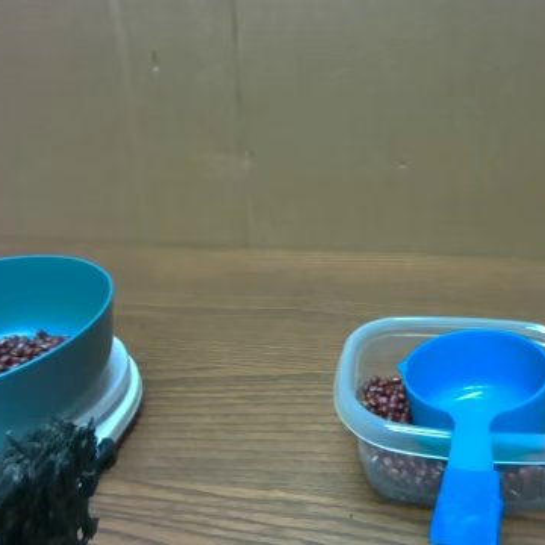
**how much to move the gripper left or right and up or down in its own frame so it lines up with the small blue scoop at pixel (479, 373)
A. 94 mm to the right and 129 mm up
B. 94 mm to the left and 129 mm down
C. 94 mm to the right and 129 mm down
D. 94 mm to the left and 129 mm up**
C

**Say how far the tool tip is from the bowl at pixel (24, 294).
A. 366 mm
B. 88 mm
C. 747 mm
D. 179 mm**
A

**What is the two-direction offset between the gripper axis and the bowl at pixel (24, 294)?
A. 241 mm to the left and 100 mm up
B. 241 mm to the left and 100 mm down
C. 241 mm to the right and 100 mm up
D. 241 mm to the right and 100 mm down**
B

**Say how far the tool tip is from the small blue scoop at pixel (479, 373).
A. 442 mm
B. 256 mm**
B

